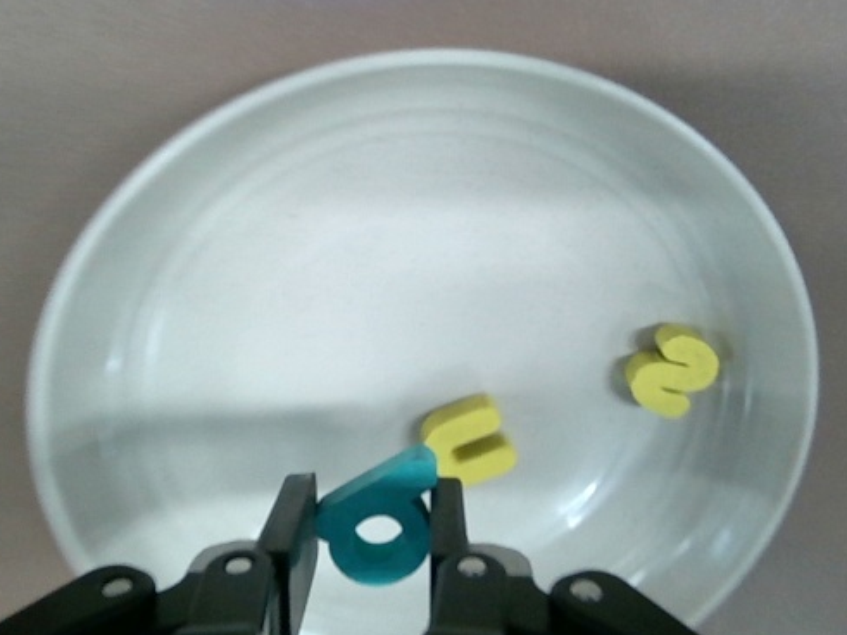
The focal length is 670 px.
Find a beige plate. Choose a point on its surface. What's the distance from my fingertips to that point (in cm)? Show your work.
Where the fingertips would meet: at (376, 518), depth ≈ 16.4 cm
Beige plate: at (380, 238), depth ≈ 17.3 cm
Ahead = object depth − fingertip depth = 17.3 − 16.4 = 0.9 cm
Right of the fingertips ≈ 0.1 cm
Down from the fingertips ≈ -6.9 cm
Distance = √(ahead² + right² + down²) = √(0.9² + 0.1² + (-6.9)²) = 7.0 cm
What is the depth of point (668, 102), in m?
0.171
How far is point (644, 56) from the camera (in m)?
0.166
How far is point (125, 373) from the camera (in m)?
0.172
